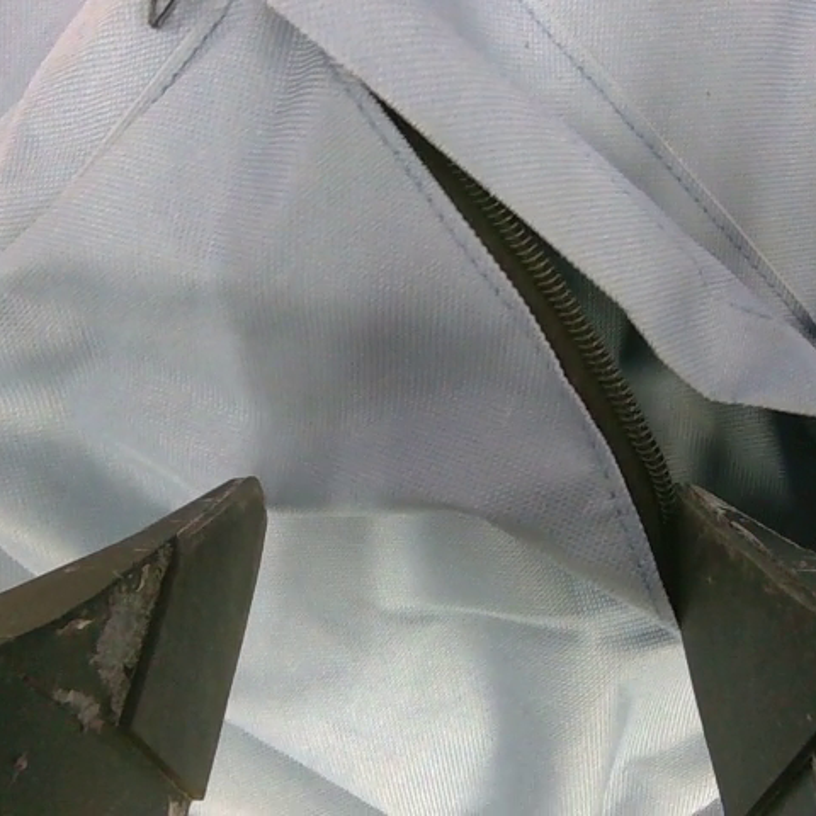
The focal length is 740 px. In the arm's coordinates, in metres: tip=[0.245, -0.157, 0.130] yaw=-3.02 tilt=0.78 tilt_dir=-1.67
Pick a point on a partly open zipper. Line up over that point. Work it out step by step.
Partly open zipper: pixel (575, 340)
Spot straight below the gripper: (446, 490)
Offset right in the image ≈ 0.022 m
Offset up in the image ≈ 0.033 m
Image right, in the arm's axes = (cos(yaw), sin(yaw)) = (cos(-3.02), sin(-3.02)) = (-0.993, -0.121)
Image up, in the arm's axes = (-sin(yaw), cos(yaw)) = (0.121, -0.993)
Move = offset right · image right + offset up · image up = 0.022 · (-0.993, -0.121) + 0.033 · (0.121, -0.993) = (-0.018, -0.035) m
Goal = tip + move = (0.245, -0.157) + (-0.018, -0.035) = (0.227, -0.192) m
Distance to move = √((-0.018)² + (-0.035)²) = 0.039 m
Already lined up (within 0.02 m)? 0.039 ≥ 0.02, so no
